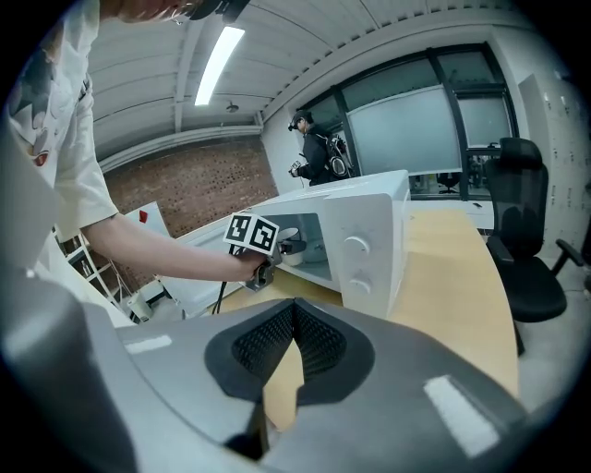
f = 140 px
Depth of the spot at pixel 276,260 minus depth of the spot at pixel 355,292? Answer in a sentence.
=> The spot at pixel 276,260 is farther by 8.9 cm.
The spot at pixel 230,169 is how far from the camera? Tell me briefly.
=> Roughly 265.8 cm.
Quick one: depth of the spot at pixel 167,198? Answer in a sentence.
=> It's 194.8 cm away.
